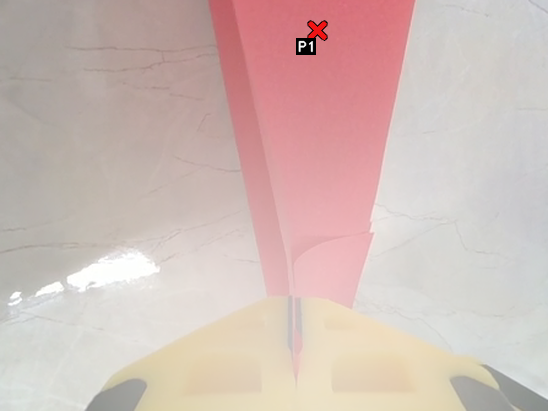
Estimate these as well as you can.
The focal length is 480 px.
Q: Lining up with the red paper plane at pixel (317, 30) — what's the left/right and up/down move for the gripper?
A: right by 0.6 centimeters and up by 4.6 centimeters
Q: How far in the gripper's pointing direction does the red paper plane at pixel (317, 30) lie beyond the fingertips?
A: 4.8 centimeters
